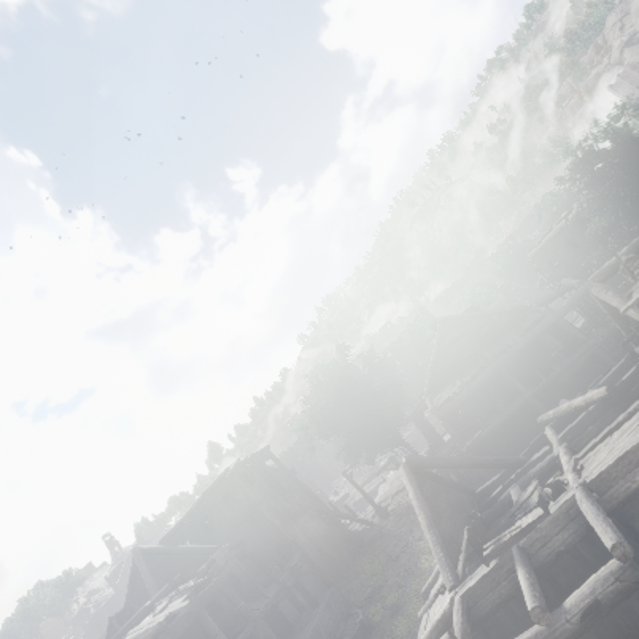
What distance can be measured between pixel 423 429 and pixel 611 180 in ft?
67.0

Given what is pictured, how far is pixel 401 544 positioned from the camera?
32920 millimetres

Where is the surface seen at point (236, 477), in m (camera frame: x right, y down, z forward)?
(-5.58, 10.25, 33.41)

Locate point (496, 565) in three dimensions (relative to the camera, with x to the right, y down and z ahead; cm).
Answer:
(463, 650, 1444)

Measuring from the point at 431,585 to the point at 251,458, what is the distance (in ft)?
63.1

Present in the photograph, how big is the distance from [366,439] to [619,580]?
106 feet

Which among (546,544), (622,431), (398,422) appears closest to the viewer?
(546,544)

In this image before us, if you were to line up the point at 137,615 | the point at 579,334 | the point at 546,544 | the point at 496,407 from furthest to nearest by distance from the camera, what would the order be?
the point at 496,407 → the point at 579,334 → the point at 137,615 → the point at 546,544

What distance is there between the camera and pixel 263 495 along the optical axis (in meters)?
34.4

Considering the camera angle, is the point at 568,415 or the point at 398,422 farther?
the point at 398,422

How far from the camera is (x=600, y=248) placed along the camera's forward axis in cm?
3405

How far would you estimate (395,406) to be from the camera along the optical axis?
4102 cm

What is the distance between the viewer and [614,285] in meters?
39.5

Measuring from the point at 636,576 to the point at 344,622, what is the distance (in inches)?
698

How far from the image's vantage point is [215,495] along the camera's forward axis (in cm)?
3361

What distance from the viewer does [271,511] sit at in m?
33.4

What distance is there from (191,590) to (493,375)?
63.5ft

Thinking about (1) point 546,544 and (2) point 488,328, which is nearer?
(1) point 546,544

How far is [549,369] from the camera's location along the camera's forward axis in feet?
103

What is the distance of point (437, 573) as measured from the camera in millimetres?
19286

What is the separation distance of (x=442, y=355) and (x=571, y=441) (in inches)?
555

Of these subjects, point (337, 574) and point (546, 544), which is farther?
point (337, 574)

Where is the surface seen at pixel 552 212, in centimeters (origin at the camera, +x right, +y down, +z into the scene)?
(3494, -1645, 7980)
